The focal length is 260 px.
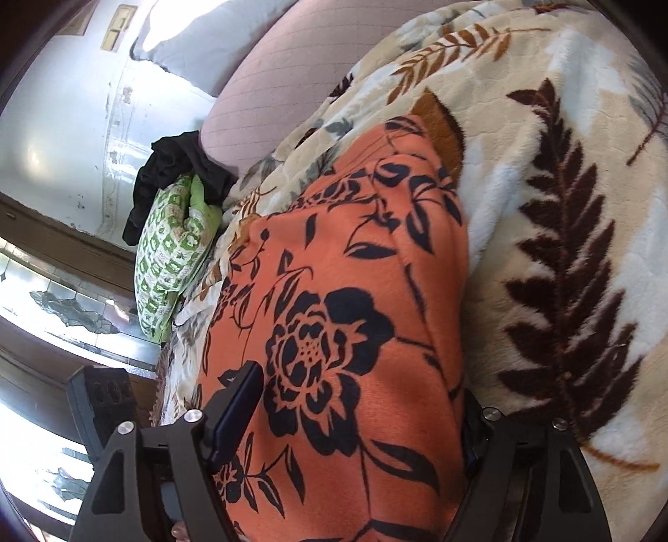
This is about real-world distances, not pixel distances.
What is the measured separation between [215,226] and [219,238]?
0.103ft

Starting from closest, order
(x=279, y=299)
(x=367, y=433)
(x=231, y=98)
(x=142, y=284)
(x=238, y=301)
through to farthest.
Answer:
(x=367, y=433)
(x=279, y=299)
(x=238, y=301)
(x=231, y=98)
(x=142, y=284)

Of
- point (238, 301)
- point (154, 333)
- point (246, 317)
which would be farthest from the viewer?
point (154, 333)

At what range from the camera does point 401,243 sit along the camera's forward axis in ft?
0.302

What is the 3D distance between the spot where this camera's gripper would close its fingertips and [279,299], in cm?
4.8

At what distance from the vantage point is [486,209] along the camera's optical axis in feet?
0.354

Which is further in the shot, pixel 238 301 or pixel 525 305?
pixel 238 301

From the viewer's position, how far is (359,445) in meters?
0.067

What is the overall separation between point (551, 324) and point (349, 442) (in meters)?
0.088

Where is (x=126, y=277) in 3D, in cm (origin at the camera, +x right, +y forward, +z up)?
(-107.2, 96.7, 8.1)

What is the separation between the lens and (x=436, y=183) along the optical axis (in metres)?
0.104

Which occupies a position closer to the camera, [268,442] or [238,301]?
[268,442]

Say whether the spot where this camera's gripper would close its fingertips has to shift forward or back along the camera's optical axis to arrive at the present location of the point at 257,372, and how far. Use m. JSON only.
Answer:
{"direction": "back", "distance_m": 0.024}

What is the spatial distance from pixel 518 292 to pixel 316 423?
0.097 metres

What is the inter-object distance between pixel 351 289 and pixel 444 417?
2.19 inches

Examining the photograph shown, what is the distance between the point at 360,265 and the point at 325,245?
1.36 inches

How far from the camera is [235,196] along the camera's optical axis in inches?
18.59

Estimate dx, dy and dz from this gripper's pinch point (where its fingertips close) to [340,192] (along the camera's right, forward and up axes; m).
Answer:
(0.000, 0.019, 0.098)

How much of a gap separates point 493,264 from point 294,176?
270 millimetres

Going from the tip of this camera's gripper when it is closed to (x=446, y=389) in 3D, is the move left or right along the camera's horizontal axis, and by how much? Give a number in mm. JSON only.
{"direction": "right", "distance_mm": 32}

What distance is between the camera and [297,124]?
0.355 meters

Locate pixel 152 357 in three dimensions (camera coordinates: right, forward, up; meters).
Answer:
(-0.896, 0.969, -0.309)

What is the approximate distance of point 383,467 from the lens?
60 millimetres

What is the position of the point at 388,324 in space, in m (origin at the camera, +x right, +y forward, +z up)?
(0.016, 0.081, -0.010)

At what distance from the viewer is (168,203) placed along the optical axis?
458mm

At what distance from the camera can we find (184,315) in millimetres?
505
